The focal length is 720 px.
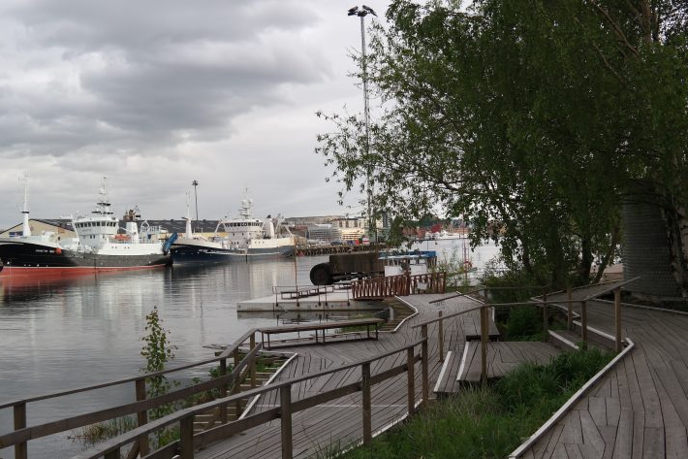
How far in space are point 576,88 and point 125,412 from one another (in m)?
9.16

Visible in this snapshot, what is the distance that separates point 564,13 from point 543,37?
507 mm

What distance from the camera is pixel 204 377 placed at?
17712mm

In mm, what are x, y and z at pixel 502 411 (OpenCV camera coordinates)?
(1713, 1982, 7863)

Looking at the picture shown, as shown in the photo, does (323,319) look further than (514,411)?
Yes

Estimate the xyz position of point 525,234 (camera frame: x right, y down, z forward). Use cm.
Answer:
(390, 12, 1578)

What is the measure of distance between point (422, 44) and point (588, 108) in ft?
16.6

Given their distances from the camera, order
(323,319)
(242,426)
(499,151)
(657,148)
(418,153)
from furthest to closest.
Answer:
(323,319) → (418,153) → (499,151) → (657,148) → (242,426)

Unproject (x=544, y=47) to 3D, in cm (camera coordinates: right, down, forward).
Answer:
(327, -298, 1216)

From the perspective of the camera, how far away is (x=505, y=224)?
54.1 ft

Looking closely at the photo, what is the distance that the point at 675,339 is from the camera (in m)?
10.9

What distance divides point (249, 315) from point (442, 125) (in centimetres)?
1732

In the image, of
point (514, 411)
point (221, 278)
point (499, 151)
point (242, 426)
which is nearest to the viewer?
point (242, 426)

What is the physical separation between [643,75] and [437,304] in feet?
39.1

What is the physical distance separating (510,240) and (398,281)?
12670mm

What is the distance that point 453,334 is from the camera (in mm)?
15614

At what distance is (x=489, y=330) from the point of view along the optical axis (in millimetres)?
13829

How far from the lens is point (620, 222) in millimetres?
20146

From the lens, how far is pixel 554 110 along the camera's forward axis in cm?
1230

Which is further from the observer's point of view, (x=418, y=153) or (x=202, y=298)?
(x=202, y=298)

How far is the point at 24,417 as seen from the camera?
599 cm

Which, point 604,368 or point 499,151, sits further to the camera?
point 499,151

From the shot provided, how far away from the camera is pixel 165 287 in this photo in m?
60.3
